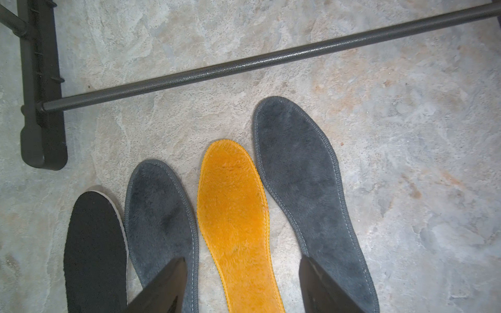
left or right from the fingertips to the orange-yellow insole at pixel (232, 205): left
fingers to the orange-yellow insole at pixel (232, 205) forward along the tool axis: 9.5cm
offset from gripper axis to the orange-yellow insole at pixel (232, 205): 1.3cm to the left, 4.1cm down
